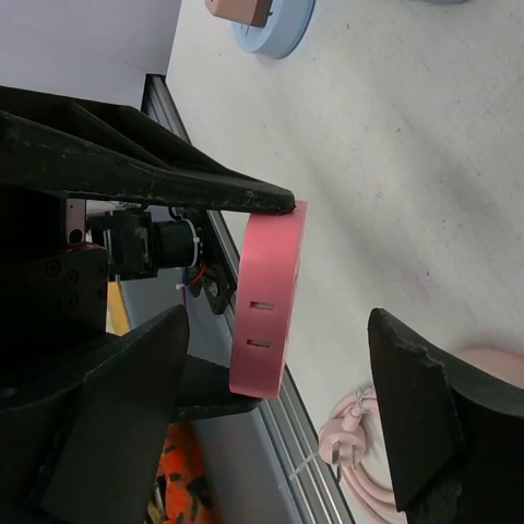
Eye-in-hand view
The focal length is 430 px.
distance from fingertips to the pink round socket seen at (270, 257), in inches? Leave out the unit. 1.2
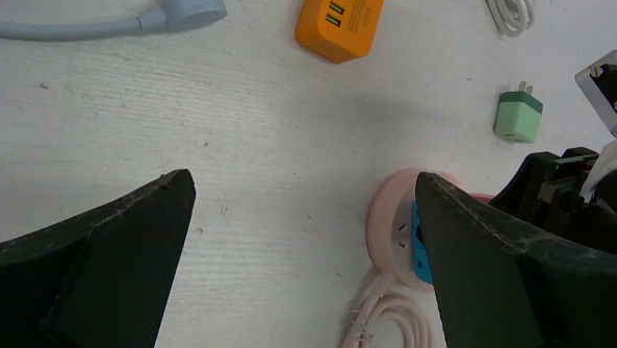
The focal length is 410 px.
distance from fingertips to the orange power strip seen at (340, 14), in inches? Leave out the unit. 6.8
